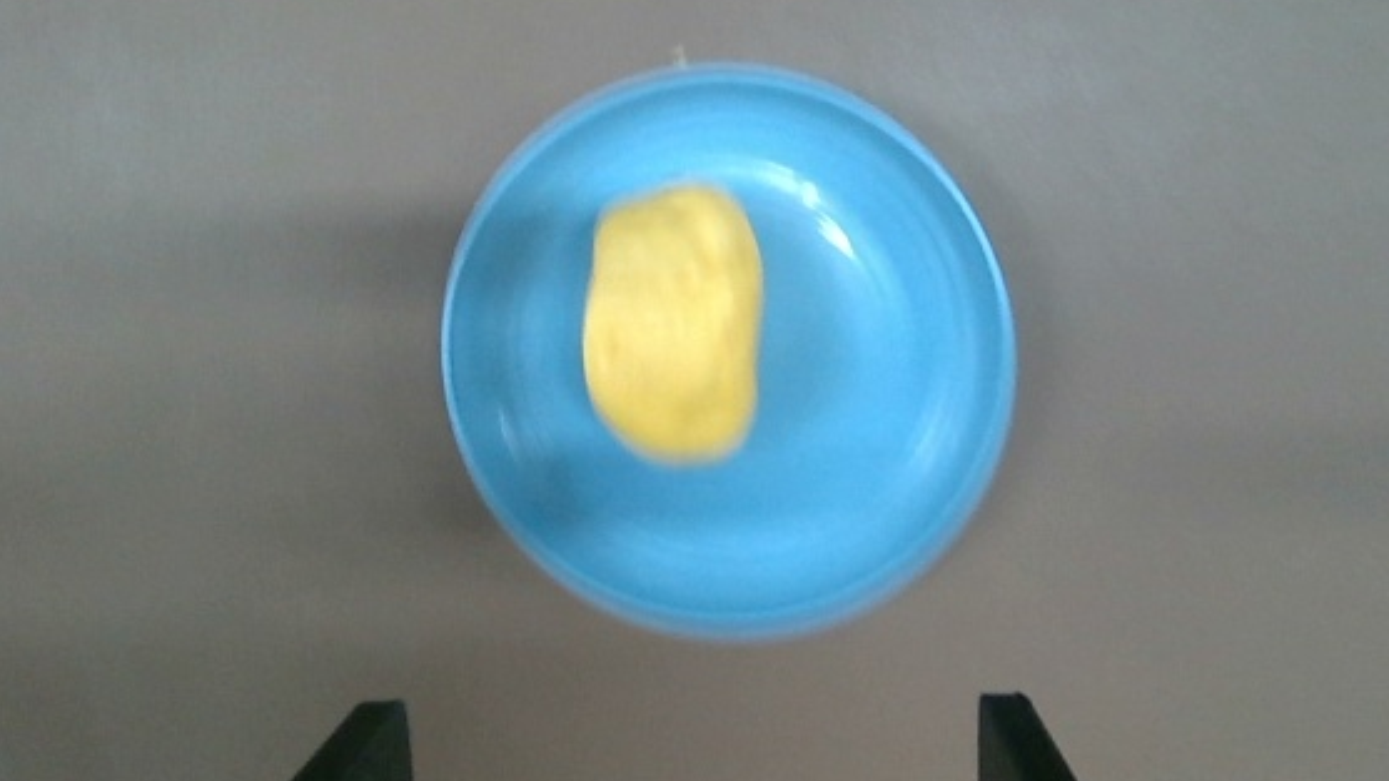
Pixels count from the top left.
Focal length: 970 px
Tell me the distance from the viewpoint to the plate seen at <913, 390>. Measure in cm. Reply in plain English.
The distance between the lens and the plate seen at <913, 390> is 34.2 cm.

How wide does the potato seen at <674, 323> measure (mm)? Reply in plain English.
The potato seen at <674, 323> measures 56 mm across.

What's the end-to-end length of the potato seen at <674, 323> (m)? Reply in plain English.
The estimated length of the potato seen at <674, 323> is 0.091 m.

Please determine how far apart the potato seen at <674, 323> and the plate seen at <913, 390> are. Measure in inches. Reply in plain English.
In the real scene, the potato seen at <674, 323> and the plate seen at <913, 390> are separated by 3.6 in, point to point.

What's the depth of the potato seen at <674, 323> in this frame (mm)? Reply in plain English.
The distance from the camera to the potato seen at <674, 323> is 305 mm.

